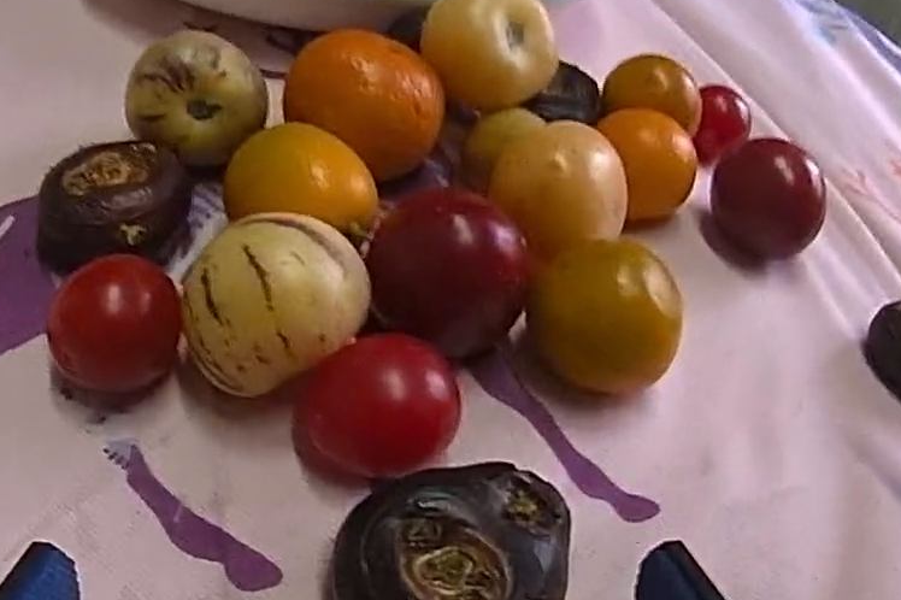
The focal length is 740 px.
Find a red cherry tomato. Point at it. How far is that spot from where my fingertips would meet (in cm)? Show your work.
Where the fingertips would meet: pixel (353, 546), depth: about 13.1 cm
Red cherry tomato: pixel (115, 312), depth: about 14.6 cm
Ahead = object depth - fingertip depth = 14.6 - 13.1 = 1.5 cm
Right of the fingertips: about -4.9 cm
Down from the fingertips: about -4.3 cm
Distance = sqrt(ahead^2 + right^2 + down^2) = sqrt(1.5^2 + (-4.9)^2 + (-4.3)^2) = 6.7 cm
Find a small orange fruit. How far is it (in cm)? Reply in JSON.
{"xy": [657, 154], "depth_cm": 20.6}
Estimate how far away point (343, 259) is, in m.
0.148
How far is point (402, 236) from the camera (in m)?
0.165
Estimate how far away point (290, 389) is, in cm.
16.8
